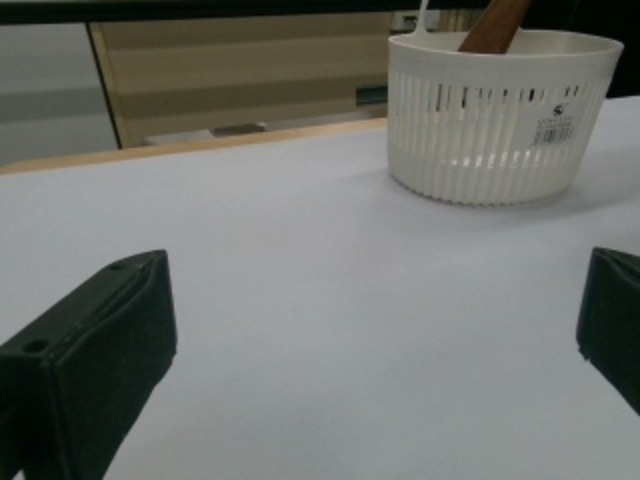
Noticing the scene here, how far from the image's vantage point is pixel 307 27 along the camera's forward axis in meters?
1.370

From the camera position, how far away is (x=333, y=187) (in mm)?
337

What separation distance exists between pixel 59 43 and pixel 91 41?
0.077m

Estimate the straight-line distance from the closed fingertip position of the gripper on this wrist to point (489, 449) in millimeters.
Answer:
89

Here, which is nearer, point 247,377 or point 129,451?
point 129,451

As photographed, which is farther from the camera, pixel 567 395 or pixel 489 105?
pixel 489 105

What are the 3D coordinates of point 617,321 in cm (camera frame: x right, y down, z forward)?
(5.7, 1.6, 8.1)

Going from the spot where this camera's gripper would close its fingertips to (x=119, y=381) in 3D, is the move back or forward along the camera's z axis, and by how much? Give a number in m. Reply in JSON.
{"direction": "back", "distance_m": 0.044}

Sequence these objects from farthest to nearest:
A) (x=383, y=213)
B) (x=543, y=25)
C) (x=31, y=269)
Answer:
(x=543, y=25) → (x=383, y=213) → (x=31, y=269)

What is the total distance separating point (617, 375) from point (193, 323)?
0.571ft

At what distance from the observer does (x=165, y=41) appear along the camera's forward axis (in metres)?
1.244

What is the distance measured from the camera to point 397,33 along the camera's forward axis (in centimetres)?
148.3

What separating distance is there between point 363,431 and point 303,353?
45 mm

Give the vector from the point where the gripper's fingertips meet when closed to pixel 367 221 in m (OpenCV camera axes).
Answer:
(0.020, -0.020, 0.178)

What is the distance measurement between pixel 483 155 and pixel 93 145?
129.2 cm

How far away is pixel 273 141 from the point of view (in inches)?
18.59

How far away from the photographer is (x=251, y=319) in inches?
8.32

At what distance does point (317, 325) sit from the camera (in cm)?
20.7

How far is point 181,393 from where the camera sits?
0.573ft

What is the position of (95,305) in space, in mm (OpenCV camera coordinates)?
(-35, 10, 67)

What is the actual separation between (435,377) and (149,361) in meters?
0.131

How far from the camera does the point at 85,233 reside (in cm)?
28.2

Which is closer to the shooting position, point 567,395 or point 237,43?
point 567,395

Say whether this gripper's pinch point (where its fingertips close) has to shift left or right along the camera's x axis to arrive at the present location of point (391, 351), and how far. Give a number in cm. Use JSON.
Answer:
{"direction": "right", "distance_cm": 2.0}

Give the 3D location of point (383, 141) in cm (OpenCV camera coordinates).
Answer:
(6.3, -9.8, 42.9)

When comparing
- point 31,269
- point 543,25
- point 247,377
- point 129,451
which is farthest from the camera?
point 543,25

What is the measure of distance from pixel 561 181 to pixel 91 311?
1.054 ft
